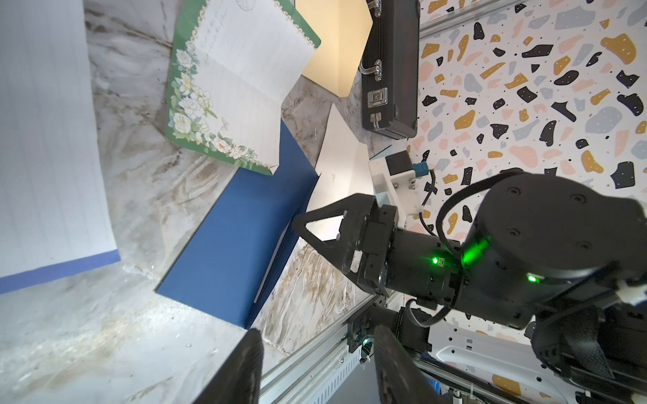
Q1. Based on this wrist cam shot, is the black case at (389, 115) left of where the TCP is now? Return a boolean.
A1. false

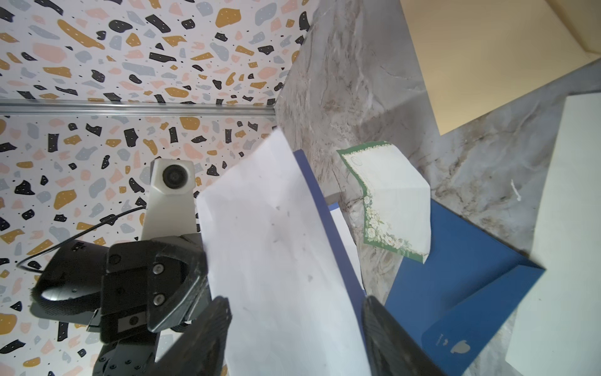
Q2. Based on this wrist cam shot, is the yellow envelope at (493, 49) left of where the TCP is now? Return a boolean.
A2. false

